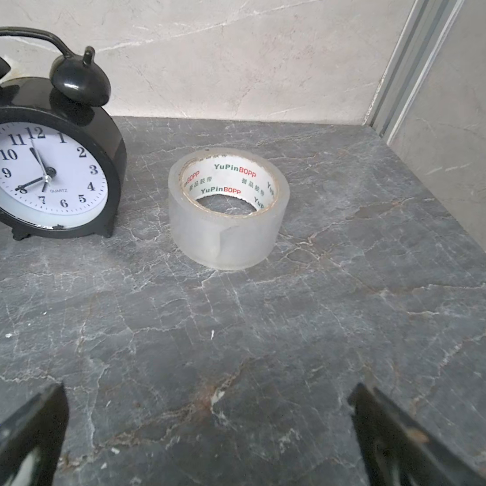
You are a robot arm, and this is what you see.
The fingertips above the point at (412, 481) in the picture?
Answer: Yes.
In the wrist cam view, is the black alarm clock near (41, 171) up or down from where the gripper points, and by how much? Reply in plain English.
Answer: In the gripper frame, the vertical correction needed to align with the black alarm clock near (41, 171) is 1.1 in up.
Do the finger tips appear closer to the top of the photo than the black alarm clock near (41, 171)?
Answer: No.
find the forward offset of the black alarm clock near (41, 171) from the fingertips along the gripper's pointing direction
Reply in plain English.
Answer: The approach-axis offset between the TCP and the black alarm clock near (41, 171) is 5.6 in.
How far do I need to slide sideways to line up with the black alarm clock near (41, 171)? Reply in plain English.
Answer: Relative to the jaws, the side-to-side position of the black alarm clock near (41, 171) is 4.9 in left.
